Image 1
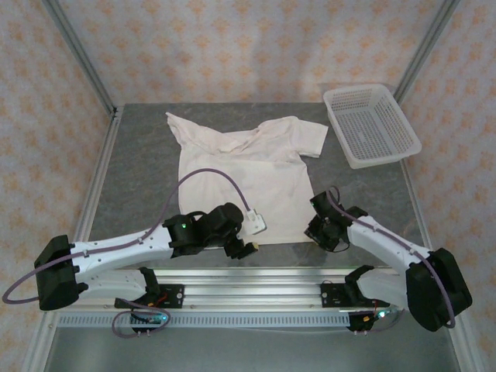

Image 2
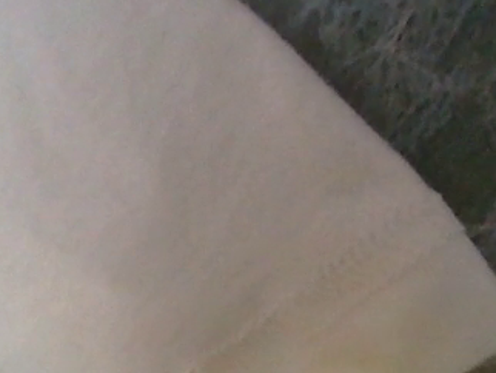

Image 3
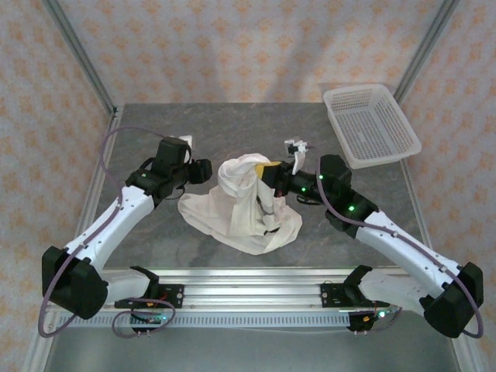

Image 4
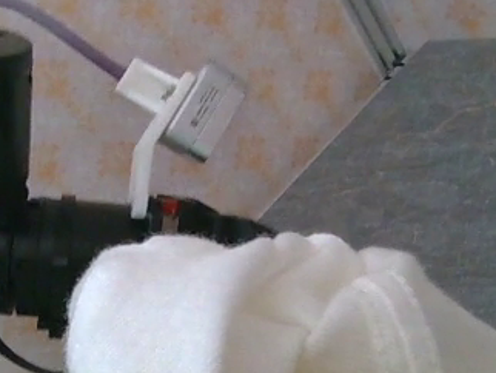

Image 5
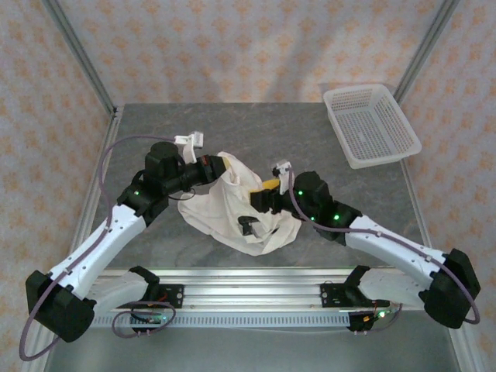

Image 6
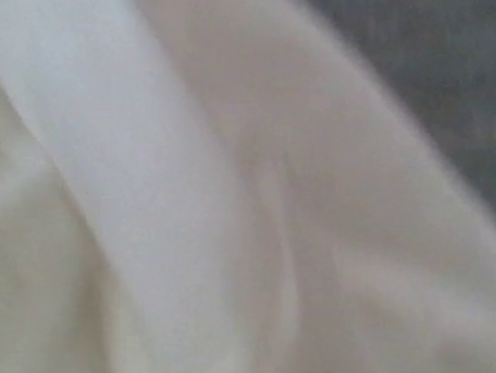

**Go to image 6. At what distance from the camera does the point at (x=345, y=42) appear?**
The point at (x=345, y=42) sits 52.0 cm from the camera.

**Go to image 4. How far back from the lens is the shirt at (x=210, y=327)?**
The shirt at (x=210, y=327) sits 7.1 cm from the camera.

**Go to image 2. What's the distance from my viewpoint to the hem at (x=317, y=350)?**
The z-distance from the camera to the hem at (x=317, y=350) is 9.6 cm.

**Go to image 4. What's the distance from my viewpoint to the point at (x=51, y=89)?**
The photo places the point at (x=51, y=89) at a depth of 67.8 cm.

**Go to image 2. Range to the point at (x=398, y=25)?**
Looking through the camera, the point at (x=398, y=25) is about 7.7 cm away.

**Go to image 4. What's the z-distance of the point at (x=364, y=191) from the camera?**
The point at (x=364, y=191) appears at a camera distance of 67.3 cm.

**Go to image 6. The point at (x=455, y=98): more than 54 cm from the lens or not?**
no

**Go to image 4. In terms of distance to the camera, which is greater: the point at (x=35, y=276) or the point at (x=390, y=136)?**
Between the point at (x=35, y=276) and the point at (x=390, y=136), the greater distance from the camera belongs to the point at (x=390, y=136).

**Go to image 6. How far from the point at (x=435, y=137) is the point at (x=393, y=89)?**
distance from the point at (x=393, y=89) to the point at (x=435, y=137) is roughly 6.2 cm

